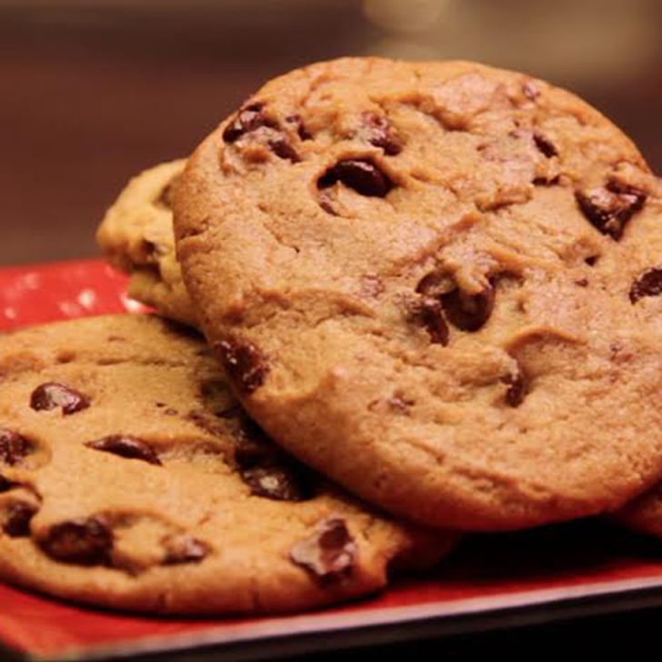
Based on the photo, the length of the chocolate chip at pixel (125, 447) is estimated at 1 cm.
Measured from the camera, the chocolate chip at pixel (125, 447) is 32 cm away.
